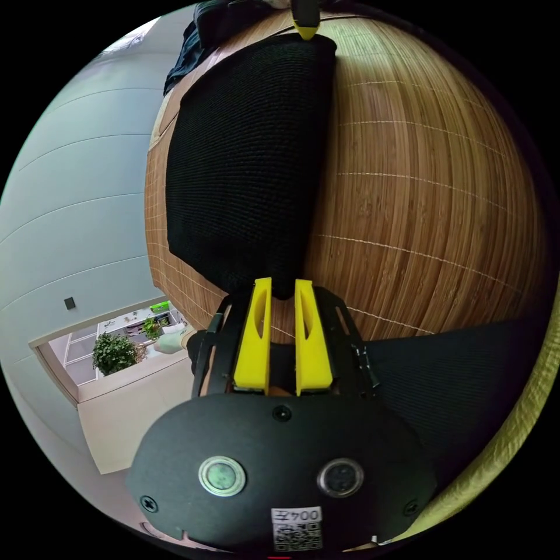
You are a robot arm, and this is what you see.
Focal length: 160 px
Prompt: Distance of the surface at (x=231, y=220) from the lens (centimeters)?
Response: 18.0 centimeters

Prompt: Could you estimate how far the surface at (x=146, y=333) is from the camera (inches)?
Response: 112.5 inches

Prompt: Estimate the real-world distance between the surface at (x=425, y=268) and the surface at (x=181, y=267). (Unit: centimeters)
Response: 59.4 centimeters

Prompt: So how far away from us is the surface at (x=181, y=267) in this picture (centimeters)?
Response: 48.3 centimeters

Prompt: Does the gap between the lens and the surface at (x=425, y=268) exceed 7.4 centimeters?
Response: yes

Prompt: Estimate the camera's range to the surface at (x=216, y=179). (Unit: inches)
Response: 6.7 inches

